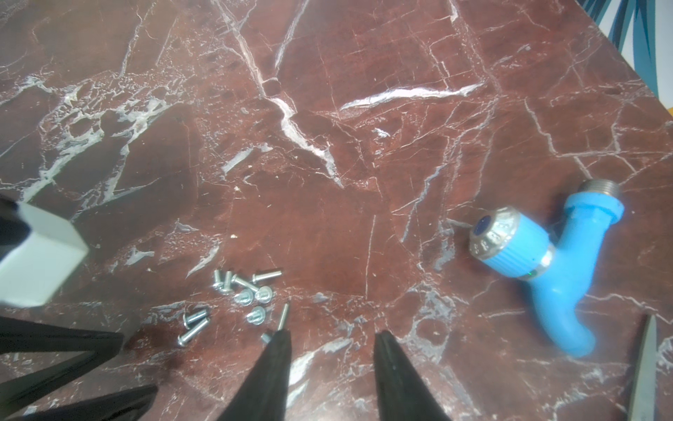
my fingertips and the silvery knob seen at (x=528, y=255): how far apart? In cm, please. I'd put it at 13.0 cm.
